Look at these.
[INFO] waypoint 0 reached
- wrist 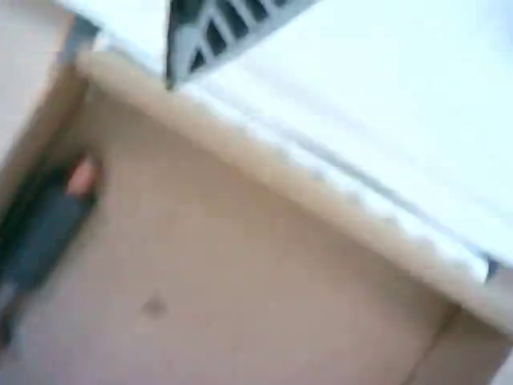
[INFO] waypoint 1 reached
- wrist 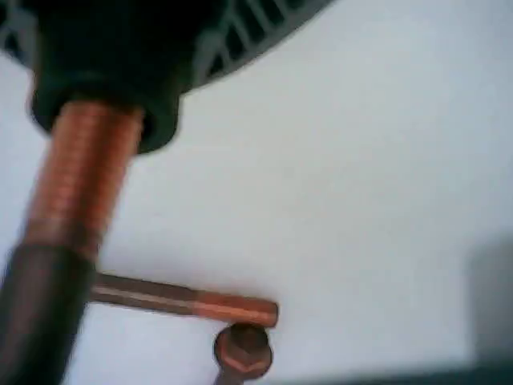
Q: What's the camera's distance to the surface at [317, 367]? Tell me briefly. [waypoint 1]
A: 203mm from the camera.
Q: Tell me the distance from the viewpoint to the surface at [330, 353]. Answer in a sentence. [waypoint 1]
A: It's roughly 209mm from the lens.
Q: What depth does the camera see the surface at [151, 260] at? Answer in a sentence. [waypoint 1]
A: The surface at [151, 260] sits about 235mm away.
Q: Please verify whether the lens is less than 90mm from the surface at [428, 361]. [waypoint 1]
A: no
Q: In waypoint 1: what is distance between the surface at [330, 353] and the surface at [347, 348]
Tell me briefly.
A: Roughly 11mm.
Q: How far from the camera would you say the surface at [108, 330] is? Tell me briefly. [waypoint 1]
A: Maybe 202mm.
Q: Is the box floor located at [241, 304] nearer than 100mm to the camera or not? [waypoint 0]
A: no
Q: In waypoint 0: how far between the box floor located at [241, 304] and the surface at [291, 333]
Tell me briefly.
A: About 41mm.
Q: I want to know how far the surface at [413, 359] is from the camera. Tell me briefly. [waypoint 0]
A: 262mm or so.
